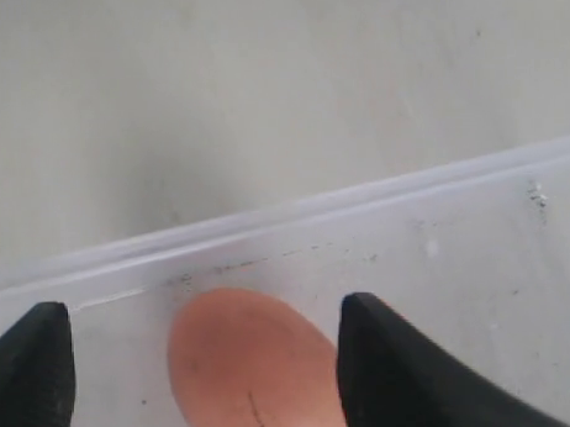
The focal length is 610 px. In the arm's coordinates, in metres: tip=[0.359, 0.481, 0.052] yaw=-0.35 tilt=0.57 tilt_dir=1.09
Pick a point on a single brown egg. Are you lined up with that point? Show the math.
Single brown egg: at (258, 388)
Spot straight below the gripper: (186, 334)
Offset right in the image ≈ 0.017 m
Offset up in the image ≈ -0.011 m
Image right, in the arm's axes = (cos(yaw), sin(yaw)) = (cos(-0.35), sin(-0.35)) = (0.939, -0.343)
Image up, in the arm's axes = (-sin(yaw), cos(yaw)) = (0.343, 0.939)
Move = offset right × image right + offset up × image up = 0.017 × (0.939, -0.343) + (-0.011) × (0.343, 0.939) = (0.012, -0.016) m
Goal = tip + move = (0.359, 0.481) + (0.012, -0.016) = (0.371, 0.465) m
Distance to move = √(0.012² + (-0.016)²) = 0.02000 m
Lined up (within 0.02 m)? 0.02000 ≥ 0.02, so no
